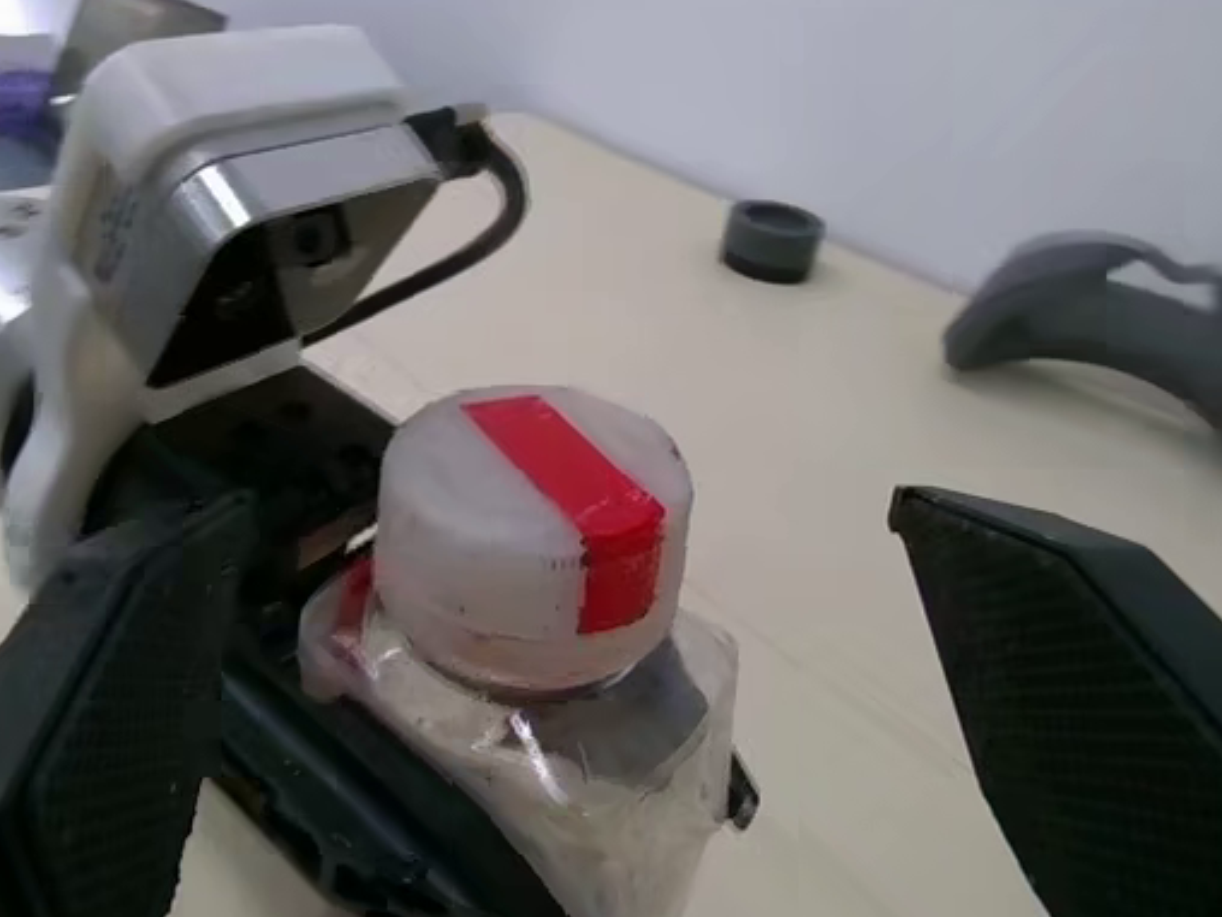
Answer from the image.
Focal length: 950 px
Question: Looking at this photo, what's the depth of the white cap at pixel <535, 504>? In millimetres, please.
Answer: 102mm

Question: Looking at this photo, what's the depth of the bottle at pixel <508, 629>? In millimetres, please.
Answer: 102mm

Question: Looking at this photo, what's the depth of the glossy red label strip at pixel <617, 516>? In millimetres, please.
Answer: 101mm

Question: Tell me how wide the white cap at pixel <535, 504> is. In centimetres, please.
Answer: 3.5cm

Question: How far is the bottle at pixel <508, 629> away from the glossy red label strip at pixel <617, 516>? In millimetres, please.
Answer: 17mm

